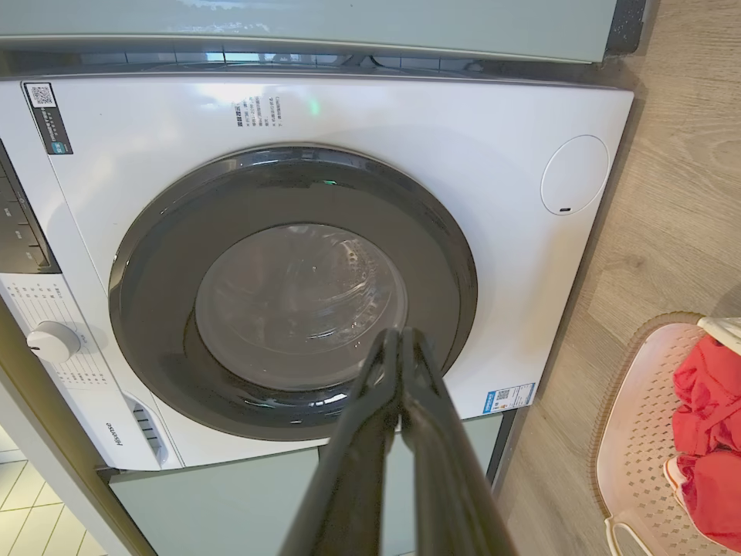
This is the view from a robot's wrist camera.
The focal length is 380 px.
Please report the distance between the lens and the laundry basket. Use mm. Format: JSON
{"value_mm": 463}

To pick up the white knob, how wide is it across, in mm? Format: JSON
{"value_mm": 56}

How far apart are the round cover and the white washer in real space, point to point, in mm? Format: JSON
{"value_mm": 418}

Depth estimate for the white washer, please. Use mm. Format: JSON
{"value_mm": 428}

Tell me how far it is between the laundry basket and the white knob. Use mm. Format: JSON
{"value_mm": 731}

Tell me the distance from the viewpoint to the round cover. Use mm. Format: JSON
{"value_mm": 552}

